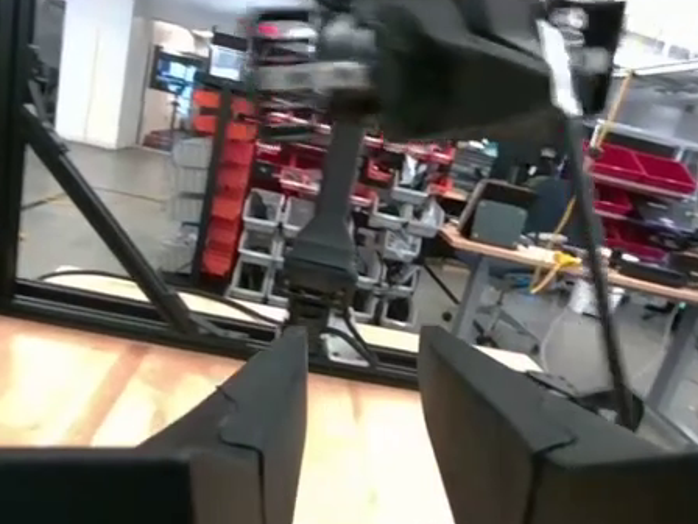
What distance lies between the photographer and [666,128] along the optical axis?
488.7 centimetres

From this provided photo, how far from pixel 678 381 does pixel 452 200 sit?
1570mm

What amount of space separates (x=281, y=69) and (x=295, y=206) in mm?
1991

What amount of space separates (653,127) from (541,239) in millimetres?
3317

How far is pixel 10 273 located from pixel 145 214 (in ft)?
10.732

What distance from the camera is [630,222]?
4.606 metres

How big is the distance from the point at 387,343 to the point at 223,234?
1900 millimetres

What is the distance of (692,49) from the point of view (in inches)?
179.32

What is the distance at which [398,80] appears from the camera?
0.203 meters

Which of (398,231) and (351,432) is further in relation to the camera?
(398,231)

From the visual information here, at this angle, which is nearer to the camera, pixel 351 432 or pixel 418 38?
pixel 418 38

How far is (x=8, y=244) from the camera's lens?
0.525 m

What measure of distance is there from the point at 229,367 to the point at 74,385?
0.164 metres

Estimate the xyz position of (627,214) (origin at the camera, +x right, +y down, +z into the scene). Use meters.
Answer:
(2.454, -0.423, 4.667)

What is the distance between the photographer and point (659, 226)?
4470mm

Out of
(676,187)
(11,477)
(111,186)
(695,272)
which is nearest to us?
(11,477)

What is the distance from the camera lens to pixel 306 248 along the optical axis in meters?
0.574

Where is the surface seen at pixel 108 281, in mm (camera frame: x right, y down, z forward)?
(-331, 27, 671)

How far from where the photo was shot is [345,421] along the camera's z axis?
1.713 feet

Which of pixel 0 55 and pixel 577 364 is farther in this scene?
pixel 577 364

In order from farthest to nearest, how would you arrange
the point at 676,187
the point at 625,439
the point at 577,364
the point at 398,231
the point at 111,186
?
the point at 676,187 → the point at 111,186 → the point at 577,364 → the point at 398,231 → the point at 625,439

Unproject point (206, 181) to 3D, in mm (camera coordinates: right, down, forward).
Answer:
(-708, -397, 2455)

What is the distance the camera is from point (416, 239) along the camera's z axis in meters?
2.206
